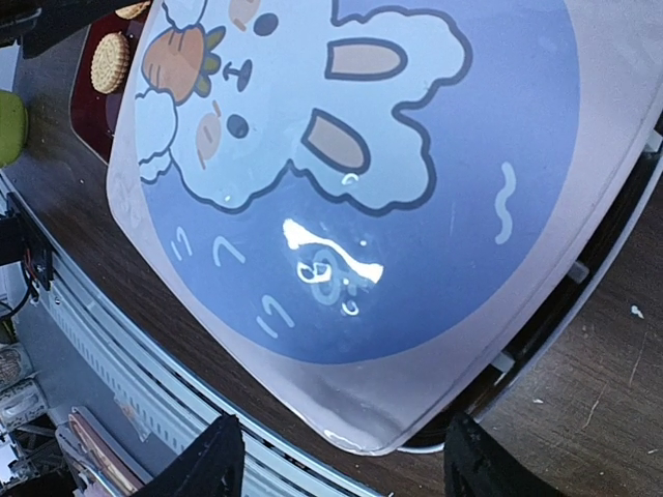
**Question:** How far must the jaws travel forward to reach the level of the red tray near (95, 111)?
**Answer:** The along-axis distance from the fingertips to the red tray near (95, 111) works out to 0.183 metres.

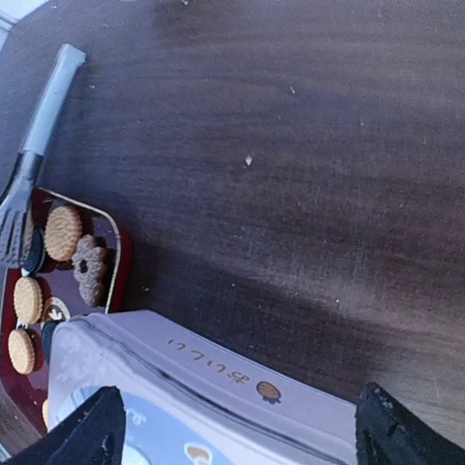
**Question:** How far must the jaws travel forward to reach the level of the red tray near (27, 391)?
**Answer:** The along-axis distance from the fingertips to the red tray near (27, 391) works out to 0.124 metres.

